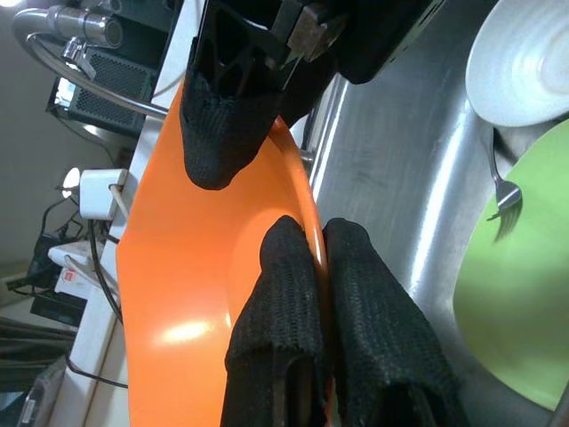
**Question:** Can you tell how far the metal fork at pixel (505, 199) is from the camera (centimetres)?
**Answer:** Around 33.4 centimeters.

**Question:** What distance is the spot at (185, 157) from the camera at (centimetres)?
**Answer:** Around 12.2 centimeters.

**Question:** How far off is the metal fork at pixel (505, 199) from the spot at (145, 319) (centimetres)?
**Answer:** Around 32.6 centimeters.

**Question:** Camera-to-spot at (544, 23) range (centimetres)?
**Answer:** Around 33.3 centimeters.

**Question:** Quick one: depth of the spot at (145, 319) (centimetres)?
**Answer:** Around 23.4 centimeters.

**Question:** Estimate how far from the lens the spot at (546, 66) is. Give it in centimetres.
**Answer:** Around 33.6 centimeters.

**Question:** Estimate depth: the spot at (245, 28). Give it in centimetres.
**Answer:** Around 7.4 centimeters.

**Question:** What's the distance from my viewpoint to the spot at (204, 154) (centimetres)?
**Answer:** Around 10.9 centimeters.

